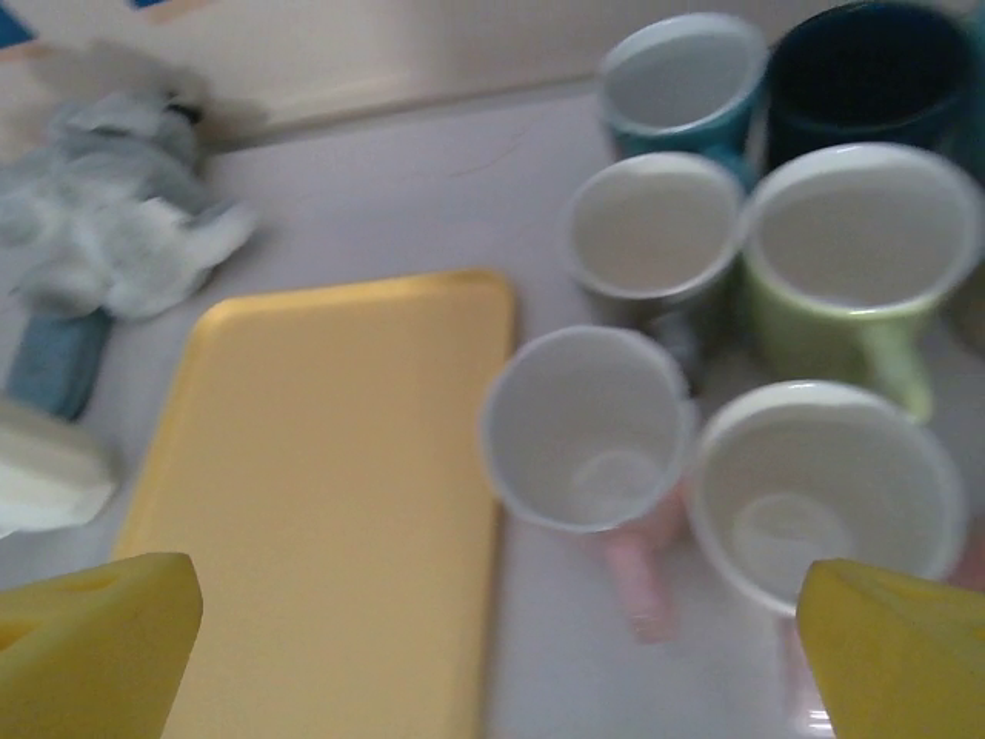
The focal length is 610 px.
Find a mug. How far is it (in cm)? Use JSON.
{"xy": [590, 419], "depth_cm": 29.8}
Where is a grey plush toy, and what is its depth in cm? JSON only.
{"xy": [128, 231], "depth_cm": 44.6}
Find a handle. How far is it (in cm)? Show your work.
Location: (641, 588)
Edges: (620, 530), (660, 641)
Apparent size = sqrt((660 - 620)^2 + (641 - 530)^2) = 118 px
True size ≈ 4.3 cm
Distance from the camera = focal length * true size / apparent size = 610 * 4.3 / 118 = 22.2 cm
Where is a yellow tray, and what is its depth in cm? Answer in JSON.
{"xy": [313, 473], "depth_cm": 39.2}
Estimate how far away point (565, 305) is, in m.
0.387
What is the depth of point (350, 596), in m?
0.346
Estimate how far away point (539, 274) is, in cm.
40.5
